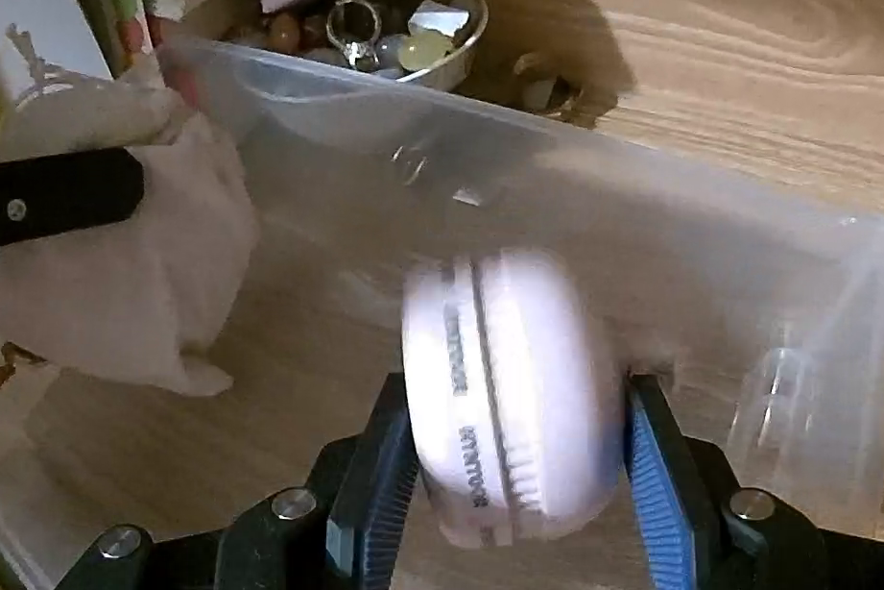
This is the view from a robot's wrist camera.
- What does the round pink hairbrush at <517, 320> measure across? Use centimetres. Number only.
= 3.8
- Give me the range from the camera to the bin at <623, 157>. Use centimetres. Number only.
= 14.2
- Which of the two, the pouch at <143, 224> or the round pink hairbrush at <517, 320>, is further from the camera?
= pouch
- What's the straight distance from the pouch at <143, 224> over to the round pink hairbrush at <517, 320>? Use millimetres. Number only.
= 106
